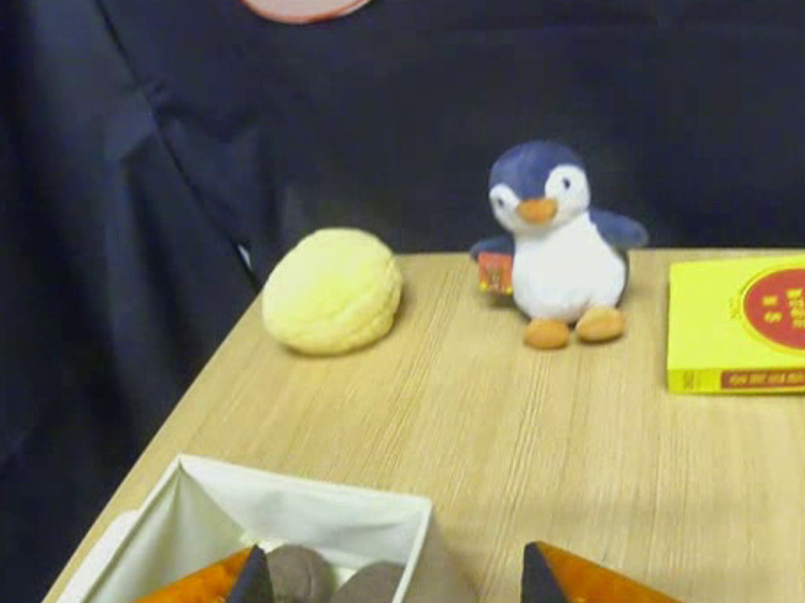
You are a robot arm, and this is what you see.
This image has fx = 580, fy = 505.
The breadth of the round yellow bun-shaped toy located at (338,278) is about 160 millimeters.
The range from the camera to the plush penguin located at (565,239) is 556 millimeters.
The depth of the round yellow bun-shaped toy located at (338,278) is 642 millimeters.
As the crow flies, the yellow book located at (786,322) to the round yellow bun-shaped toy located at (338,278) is 471 millimeters.
